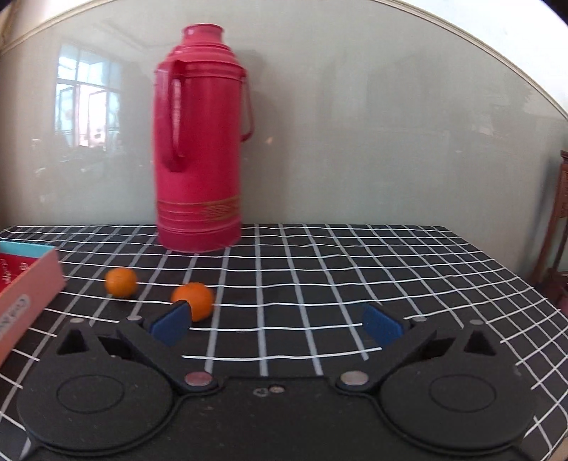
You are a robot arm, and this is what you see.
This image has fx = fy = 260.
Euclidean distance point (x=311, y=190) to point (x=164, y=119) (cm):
31.8
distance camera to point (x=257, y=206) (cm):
51.7
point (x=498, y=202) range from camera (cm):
58.1
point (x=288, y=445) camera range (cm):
3.7
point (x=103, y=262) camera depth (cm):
33.5
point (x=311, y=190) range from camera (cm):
51.8
